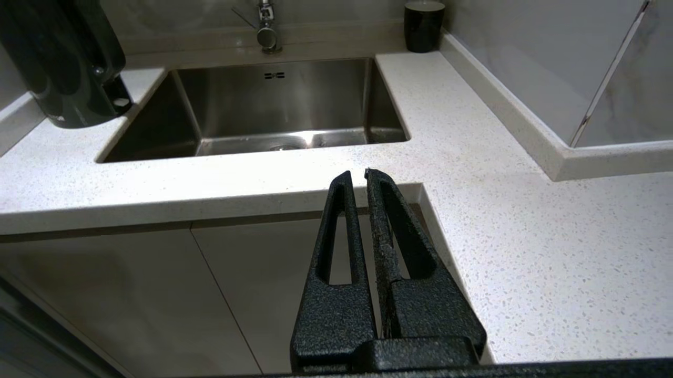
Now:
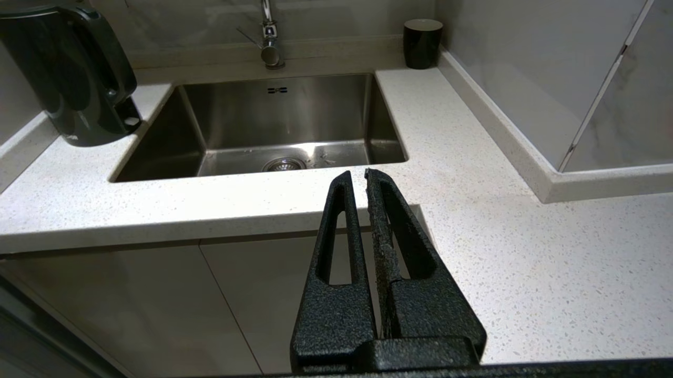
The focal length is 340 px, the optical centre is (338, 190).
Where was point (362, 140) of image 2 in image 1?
[361, 129]
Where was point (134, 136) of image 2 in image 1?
[124, 118]
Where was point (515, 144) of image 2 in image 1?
[523, 121]
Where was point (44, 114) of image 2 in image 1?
[29, 95]
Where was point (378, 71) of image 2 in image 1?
[378, 55]
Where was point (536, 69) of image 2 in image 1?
[545, 39]
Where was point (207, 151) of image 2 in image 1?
[202, 139]
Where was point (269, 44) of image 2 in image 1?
[265, 26]
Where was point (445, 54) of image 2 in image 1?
[447, 37]
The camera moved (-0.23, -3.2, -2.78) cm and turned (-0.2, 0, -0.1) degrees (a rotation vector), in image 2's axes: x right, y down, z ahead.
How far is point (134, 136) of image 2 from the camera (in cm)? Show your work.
In image 1: (124, 118)
Lens distortion: small
Corrected for the turn = (124, 118) rotated by (0.2, 0, 0.1) degrees = (124, 116)
Parallax in y = 116 - 136 = -20 px
Pixels from centre = 116 - 190 = -74 px
Depth = (focal length * move down - pixels from centre * move ahead) / parallax = (340 * (-3.2) - (-74) * (-2.78)) / (-20) = (-1088 - 205.72) / (-20) = -1293.72 / (-20) = 64.7 cm
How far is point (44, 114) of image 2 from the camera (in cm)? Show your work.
In image 1: (29, 95)
Lens distortion: small
Corrected for the turn = (29, 95) rotated by (0.2, 0, 0.1) degrees = (29, 93)
Parallax in y = 93 - 114 = -21 px
Pixels from centre = 93 - 190 = -97 px
Depth = (focal length * move down - pixels from centre * move ahead) / parallax = (340 * (-3.2) - (-97) * (-2.78)) / (-21) = (-1088 - 269.66) / (-21) = -1357.66 / (-21) = 64.7 cm
